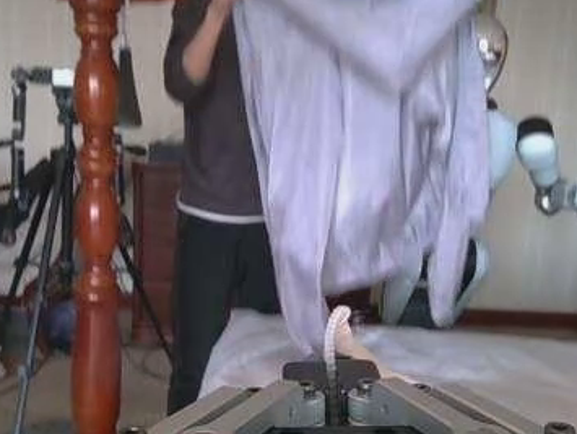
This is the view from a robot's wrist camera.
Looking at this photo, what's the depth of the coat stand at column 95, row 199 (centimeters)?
115 cm
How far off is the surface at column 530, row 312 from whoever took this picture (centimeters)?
366 cm
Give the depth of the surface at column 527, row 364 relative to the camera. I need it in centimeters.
148 cm
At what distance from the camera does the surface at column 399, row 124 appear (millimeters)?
1283 mm
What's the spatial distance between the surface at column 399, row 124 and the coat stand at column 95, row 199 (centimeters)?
60 cm
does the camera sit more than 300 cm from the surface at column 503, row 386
no
